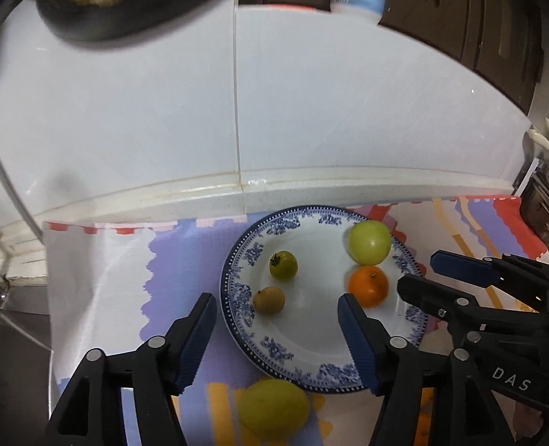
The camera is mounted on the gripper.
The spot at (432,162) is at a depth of 29.9 cm.
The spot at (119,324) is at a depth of 18.3 cm.
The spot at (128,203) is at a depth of 24.5 cm.
